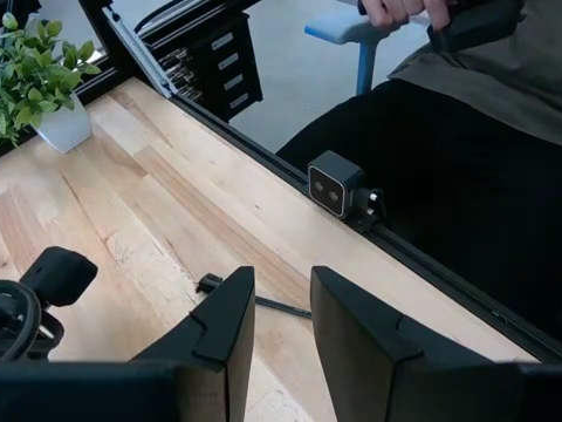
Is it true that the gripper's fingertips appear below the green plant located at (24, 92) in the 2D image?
yes
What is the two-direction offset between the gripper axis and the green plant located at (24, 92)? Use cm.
26.6 cm left, then 4.1 cm up
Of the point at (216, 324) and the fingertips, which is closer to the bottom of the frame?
the point at (216, 324)
